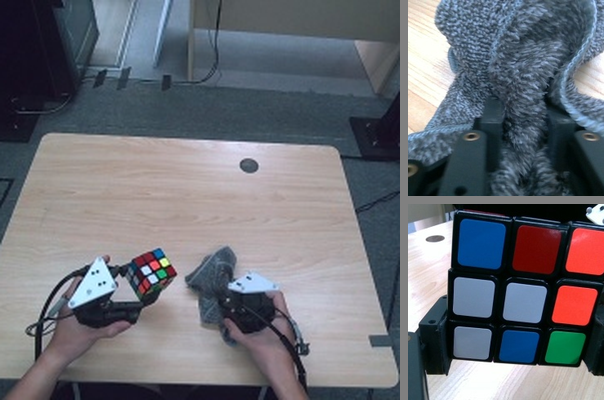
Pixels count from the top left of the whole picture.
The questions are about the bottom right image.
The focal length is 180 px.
I'm about to grab the cube @ (532, 290). How wide is it in centimetres? No need to be exact. Leave out the unit.
7

distance camera the cube @ (532, 290)
(Unit: centimetres) No need to be exact. Leave out the unit.
8

